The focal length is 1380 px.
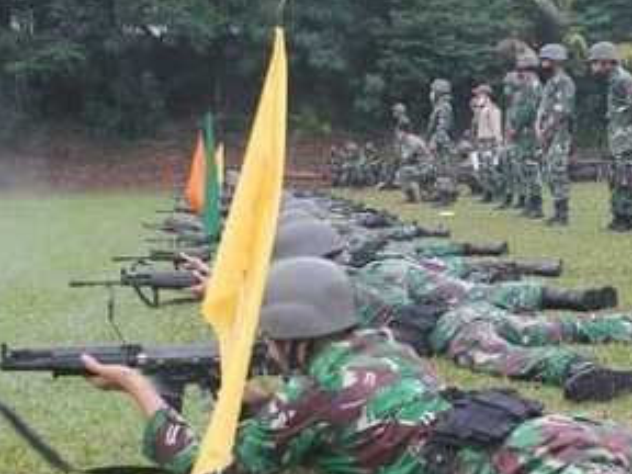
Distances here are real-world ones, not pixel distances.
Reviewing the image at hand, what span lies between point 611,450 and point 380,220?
784 cm

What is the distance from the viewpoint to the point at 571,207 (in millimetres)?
17735

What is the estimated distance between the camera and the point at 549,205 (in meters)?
18.5

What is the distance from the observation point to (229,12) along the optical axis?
2796 centimetres

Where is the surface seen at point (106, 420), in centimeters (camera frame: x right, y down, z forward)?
(-82, 72, 559)

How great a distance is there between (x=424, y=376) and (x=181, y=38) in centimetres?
2529

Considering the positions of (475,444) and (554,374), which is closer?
(475,444)

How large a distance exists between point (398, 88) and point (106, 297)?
20.5 m

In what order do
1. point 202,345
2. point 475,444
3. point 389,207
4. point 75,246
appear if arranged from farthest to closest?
point 389,207
point 75,246
point 202,345
point 475,444

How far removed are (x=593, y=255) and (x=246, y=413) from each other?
6.75 metres

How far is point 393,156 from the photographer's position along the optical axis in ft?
82.9

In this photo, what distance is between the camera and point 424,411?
404cm

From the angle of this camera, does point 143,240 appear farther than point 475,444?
Yes

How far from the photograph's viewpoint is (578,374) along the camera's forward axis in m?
5.32

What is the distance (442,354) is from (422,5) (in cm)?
2320

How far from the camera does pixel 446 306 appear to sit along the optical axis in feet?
22.0

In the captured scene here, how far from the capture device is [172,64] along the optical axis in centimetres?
3046

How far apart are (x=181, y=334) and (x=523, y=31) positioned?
2286cm

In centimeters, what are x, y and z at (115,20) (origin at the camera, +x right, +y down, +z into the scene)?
(-399, -435, 2827)

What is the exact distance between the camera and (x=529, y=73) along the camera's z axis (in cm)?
1617

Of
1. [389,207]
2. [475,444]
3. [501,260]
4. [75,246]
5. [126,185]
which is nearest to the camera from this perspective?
[475,444]

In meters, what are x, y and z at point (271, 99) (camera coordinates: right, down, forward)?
(-0.10, -0.32, 3.23)

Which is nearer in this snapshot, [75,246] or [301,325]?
[301,325]
